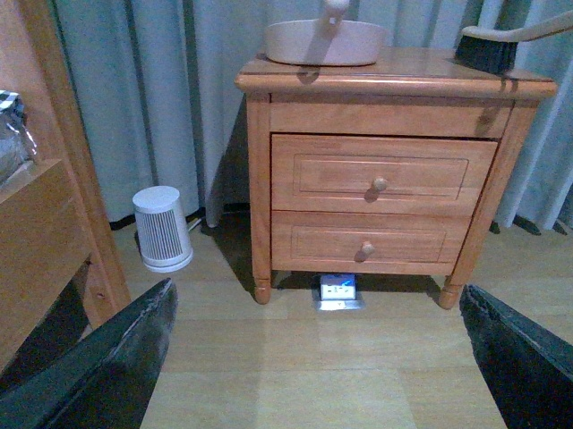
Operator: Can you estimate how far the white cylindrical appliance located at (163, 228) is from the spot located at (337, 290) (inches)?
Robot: 17.1
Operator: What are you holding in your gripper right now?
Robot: nothing
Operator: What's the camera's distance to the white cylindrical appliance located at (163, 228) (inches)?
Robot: 33.6
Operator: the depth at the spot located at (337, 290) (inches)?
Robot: 31.2
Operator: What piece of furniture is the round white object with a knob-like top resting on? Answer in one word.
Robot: dresser
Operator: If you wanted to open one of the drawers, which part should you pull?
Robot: its round knob
